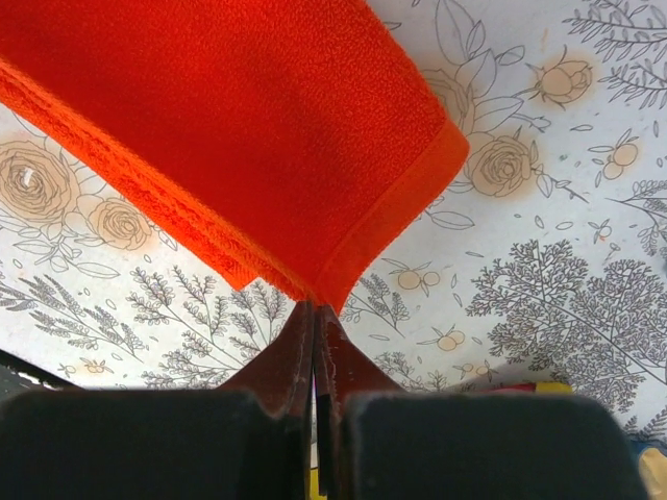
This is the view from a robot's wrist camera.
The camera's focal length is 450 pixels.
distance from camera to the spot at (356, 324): 9.4 inches
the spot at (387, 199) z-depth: 7.0 inches
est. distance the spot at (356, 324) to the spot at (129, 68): 6.2 inches
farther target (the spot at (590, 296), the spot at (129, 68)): the spot at (590, 296)
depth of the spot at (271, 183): 7.0 inches
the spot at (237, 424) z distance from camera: 1.3 inches
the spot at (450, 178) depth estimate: 7.2 inches
